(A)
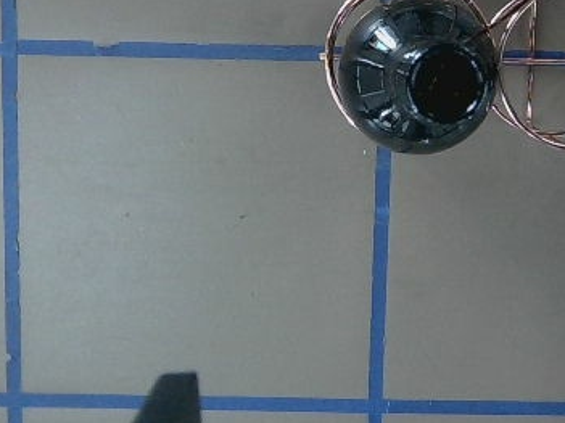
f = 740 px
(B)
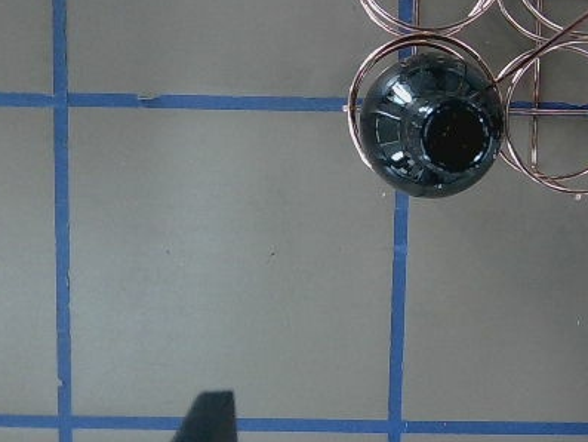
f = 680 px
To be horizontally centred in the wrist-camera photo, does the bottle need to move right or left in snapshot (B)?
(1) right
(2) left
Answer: (2) left
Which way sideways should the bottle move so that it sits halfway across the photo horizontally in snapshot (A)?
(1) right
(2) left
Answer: (2) left
